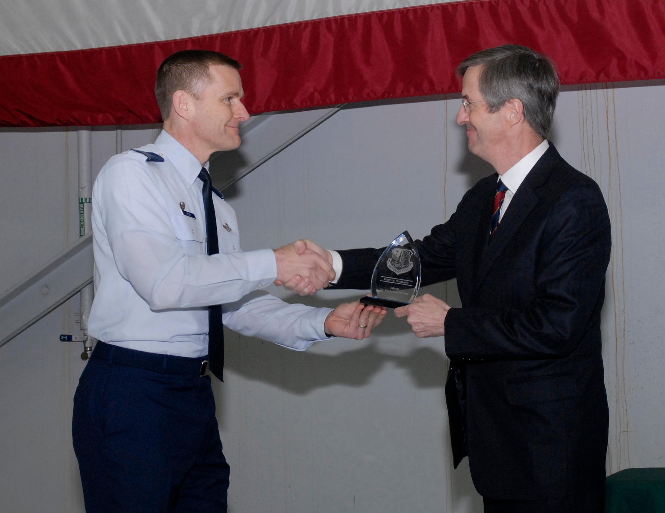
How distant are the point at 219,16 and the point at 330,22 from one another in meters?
0.52

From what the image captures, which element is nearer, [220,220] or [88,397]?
[88,397]

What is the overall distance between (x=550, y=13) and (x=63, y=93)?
226cm

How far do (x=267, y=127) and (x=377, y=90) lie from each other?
2.37 ft

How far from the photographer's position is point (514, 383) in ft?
5.68

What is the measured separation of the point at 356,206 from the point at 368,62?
0.83m

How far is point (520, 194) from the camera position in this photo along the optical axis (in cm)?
182

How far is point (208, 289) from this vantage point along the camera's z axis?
1.80 metres

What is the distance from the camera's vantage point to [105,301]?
1858 millimetres

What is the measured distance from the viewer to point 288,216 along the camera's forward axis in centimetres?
342

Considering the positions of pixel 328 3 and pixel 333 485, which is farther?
pixel 333 485

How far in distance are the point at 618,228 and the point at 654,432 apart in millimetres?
977

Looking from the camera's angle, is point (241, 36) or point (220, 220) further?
point (241, 36)

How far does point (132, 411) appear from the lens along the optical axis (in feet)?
5.74

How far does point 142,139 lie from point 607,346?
105 inches

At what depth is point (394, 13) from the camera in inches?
104

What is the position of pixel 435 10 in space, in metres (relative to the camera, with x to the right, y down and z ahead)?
(0.42, -1.02, 2.59)

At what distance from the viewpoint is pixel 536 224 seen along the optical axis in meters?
1.75

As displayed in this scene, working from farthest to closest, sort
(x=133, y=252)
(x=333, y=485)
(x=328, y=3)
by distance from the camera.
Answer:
(x=333, y=485), (x=328, y=3), (x=133, y=252)

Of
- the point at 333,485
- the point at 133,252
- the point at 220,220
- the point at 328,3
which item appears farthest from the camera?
the point at 333,485

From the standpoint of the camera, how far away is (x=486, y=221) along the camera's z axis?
6.50ft

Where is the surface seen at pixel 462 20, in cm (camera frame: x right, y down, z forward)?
(53, -96, 257)

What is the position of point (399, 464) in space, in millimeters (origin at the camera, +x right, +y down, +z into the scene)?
(346, 1079, 3248)
